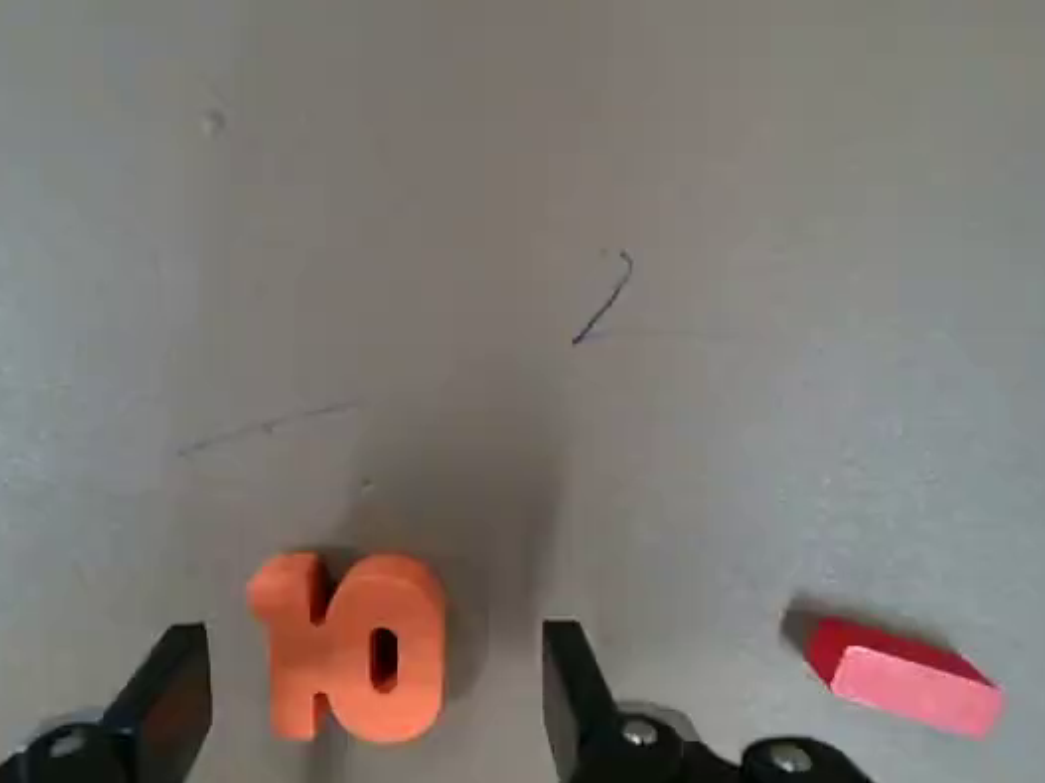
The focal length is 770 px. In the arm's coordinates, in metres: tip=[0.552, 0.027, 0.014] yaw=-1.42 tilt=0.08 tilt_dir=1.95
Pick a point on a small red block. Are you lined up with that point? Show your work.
Small red block: pixel (908, 678)
Spot straight below the gripper: (382, 648)
Offset right in the image: about 0.104 m
Offset up in the image: about -0.004 m
Image right, in the arm's axes = (cos(yaw), sin(yaw)) = (cos(-1.42), sin(-1.42)) = (0.150, -0.989)
Image up, in the arm's axes = (-sin(yaw), cos(yaw)) = (0.989, 0.150)
Move = offset right * image right + offset up * image up = 0.104 * (0.150, -0.989) + (-0.004) * (0.989, 0.150) = (0.012, -0.103) m
New position = tip + move = (0.552, 0.027) + (0.012, -0.103) = (0.564, -0.076) m
Distance to move = sqrt(0.012^2 + (-0.103)^2) = 0.104 m
Lined up (within 0.02 m)? 0.104 >= 0.02, so no
